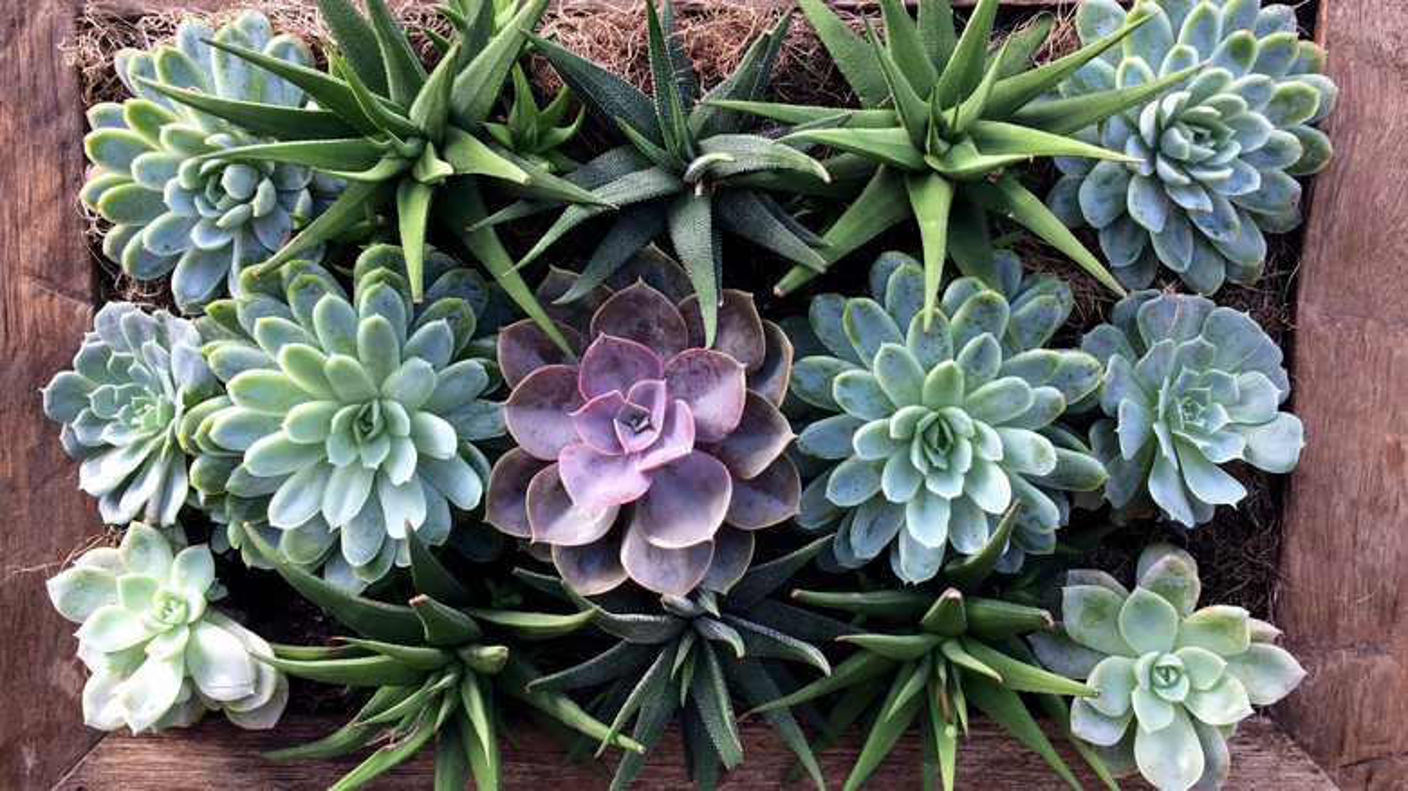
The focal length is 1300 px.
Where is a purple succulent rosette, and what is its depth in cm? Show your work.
Location: (645, 437)
Endpoints: (630, 578), (666, 260)
Size in the image = sqrt((666 - 630)^2 + (578 - 260)^2) = 320 px
Actual size ≈ 10.0 cm
Depth = focal length * actual size / size in the image = 1300 * 10.0 / 320 = 40.6 cm
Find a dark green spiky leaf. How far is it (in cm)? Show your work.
Location: (343, 600)
Endpoints: (244, 533), (417, 642)
Size in the image = sqrt((417 - 244)^2 + (642 - 533)^2) = 204 px
Actual size ≈ 6.4 cm
Depth = focal length * actual size / size in the image = 1300 * 6.4 / 204 = 40.8 cm
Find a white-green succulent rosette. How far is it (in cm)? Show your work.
Location: (345, 412)
Endpoints: (251, 560), (435, 253)
Size in the image = sqrt((435 - 251)^2 + (560 - 253)^2) = 358 px
Actual size ≈ 11.4 cm
Depth = focal length * actual size / size in the image = 1300 * 11.4 / 358 = 41.4 cm
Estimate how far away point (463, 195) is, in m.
0.416
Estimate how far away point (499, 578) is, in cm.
44.9
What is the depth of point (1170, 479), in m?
0.430
